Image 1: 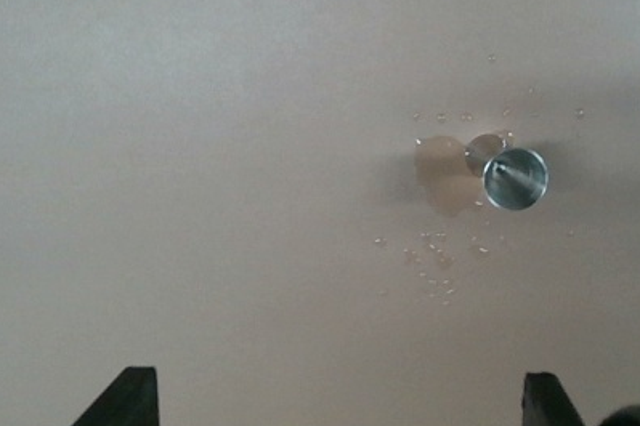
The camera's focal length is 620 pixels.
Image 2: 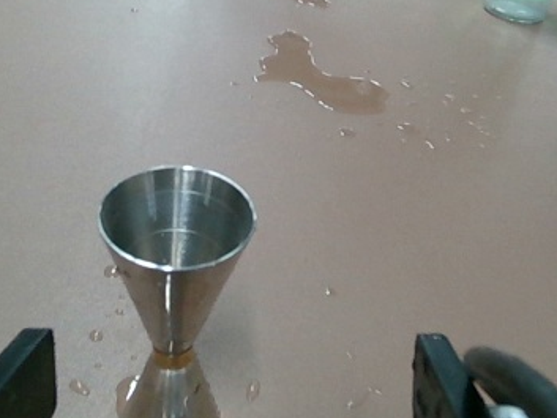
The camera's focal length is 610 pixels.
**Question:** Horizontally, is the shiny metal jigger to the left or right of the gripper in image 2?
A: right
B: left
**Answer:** B

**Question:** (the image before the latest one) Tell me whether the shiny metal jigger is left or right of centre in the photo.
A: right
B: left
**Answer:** A

